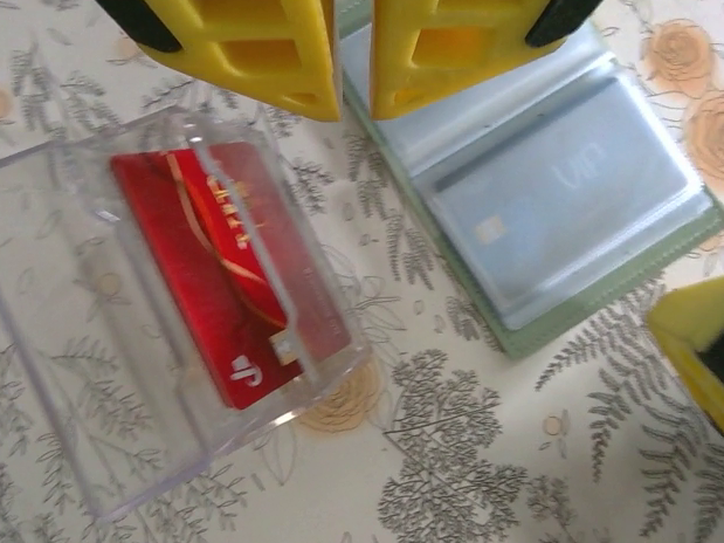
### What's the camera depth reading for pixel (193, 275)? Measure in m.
0.141

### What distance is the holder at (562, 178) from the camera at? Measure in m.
0.177

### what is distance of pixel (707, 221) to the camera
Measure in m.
0.185

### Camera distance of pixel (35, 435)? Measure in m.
0.181

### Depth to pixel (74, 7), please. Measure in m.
0.189

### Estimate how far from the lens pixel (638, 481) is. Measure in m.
0.182

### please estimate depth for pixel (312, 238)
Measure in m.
0.185

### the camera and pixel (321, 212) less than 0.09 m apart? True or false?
false

